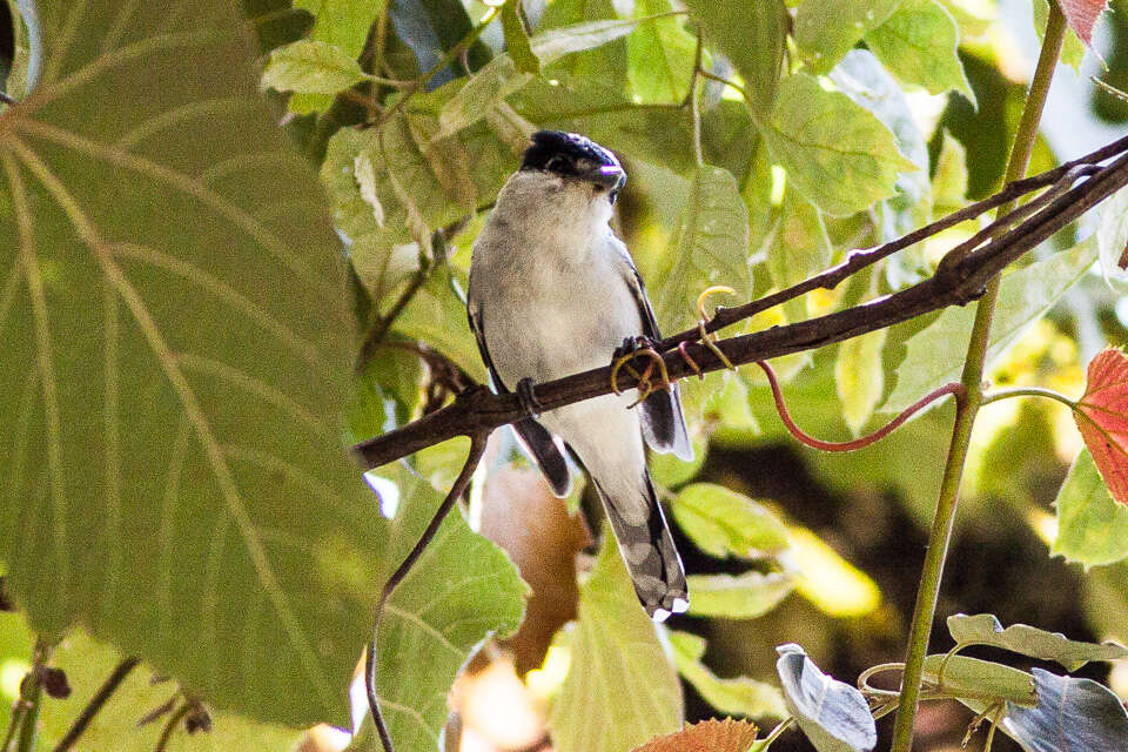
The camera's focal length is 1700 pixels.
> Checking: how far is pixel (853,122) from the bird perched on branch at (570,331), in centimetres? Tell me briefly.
15.7cm or so.
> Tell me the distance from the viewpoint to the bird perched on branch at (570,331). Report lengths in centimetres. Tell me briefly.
It's 51.1cm away.
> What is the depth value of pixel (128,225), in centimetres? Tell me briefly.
Maybe 25.5cm.
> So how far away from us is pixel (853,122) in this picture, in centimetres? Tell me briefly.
Maybe 37.3cm.
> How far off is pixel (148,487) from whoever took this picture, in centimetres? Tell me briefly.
Its depth is about 25.5cm.
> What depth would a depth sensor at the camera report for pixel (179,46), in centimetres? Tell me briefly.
The camera is 25.3cm from pixel (179,46).
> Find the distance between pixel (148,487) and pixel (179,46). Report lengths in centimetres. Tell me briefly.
6.6cm or so.
